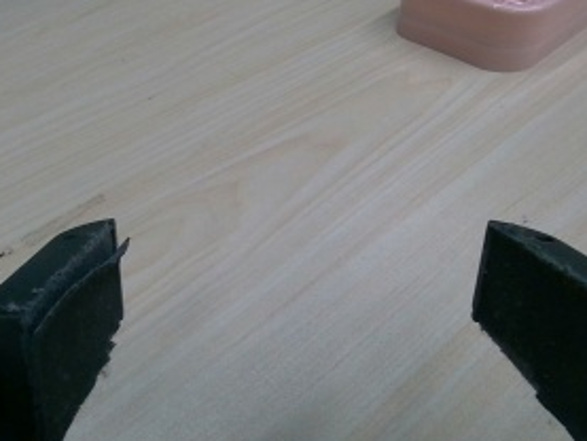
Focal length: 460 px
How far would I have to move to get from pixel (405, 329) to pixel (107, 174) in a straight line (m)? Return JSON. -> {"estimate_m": 0.155}
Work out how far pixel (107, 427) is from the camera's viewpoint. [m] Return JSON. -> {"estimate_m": 0.145}
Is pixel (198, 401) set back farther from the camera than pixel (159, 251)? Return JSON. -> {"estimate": false}
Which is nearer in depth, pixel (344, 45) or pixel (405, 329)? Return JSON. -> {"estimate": "pixel (405, 329)"}
